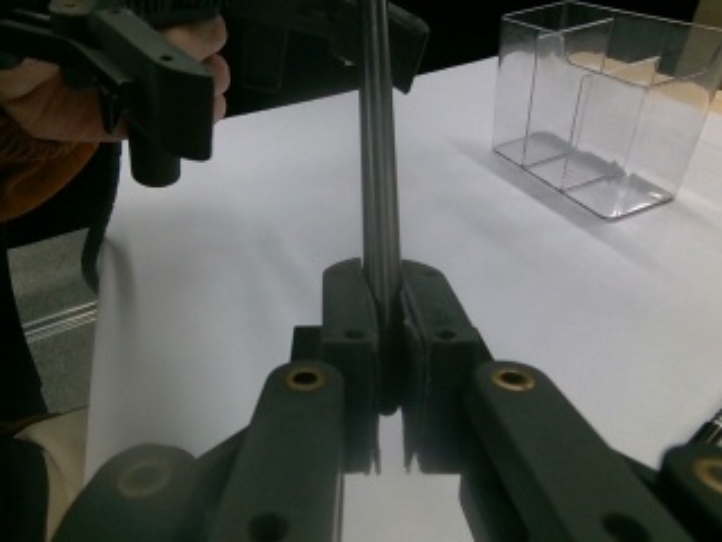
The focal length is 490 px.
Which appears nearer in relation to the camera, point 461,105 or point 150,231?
point 150,231

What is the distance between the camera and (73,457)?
0.33 meters

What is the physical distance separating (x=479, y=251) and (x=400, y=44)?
15.7 cm

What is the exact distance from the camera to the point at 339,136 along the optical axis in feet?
1.49

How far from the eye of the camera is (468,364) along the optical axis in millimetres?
71

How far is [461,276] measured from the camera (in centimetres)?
28.7

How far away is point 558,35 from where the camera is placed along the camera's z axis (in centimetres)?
30.1

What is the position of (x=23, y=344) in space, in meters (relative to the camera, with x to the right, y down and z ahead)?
(-0.316, 0.069, 0.439)

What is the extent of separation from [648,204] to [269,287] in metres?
0.24

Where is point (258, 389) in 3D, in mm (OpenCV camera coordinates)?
(-50, 57, 234)

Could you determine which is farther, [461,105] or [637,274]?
[461,105]

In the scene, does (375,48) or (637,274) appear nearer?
(375,48)

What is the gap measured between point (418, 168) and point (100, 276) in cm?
24.8

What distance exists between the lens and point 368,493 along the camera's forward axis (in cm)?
19.1

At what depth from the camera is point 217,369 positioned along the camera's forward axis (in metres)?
0.25

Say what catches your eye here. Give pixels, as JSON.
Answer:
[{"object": "handle", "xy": [382, 328]}]

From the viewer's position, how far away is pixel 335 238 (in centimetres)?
32.8

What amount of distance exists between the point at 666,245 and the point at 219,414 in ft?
0.87
